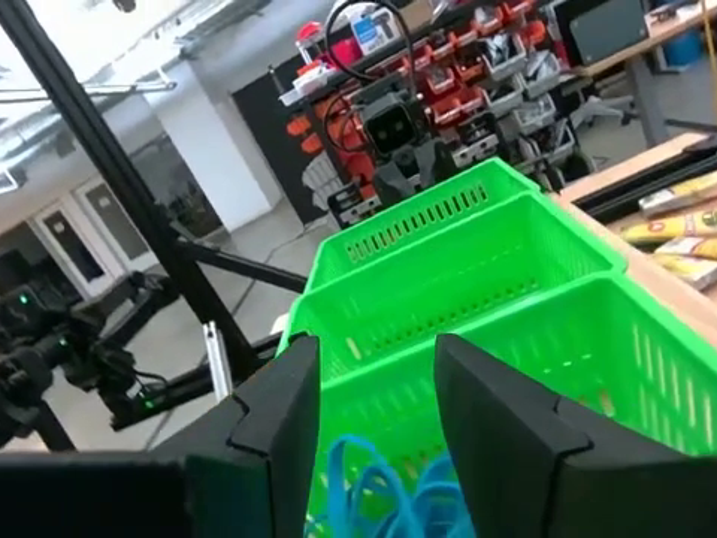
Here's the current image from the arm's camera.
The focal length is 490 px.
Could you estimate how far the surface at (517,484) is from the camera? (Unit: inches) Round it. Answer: 3 inches
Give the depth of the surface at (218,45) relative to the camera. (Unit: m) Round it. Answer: 4.70 metres
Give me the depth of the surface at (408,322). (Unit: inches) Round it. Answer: 12 inches
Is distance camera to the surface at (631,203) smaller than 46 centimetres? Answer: no
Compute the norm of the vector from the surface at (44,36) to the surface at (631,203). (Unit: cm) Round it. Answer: 74 centimetres
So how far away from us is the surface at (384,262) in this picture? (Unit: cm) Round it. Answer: 29 centimetres
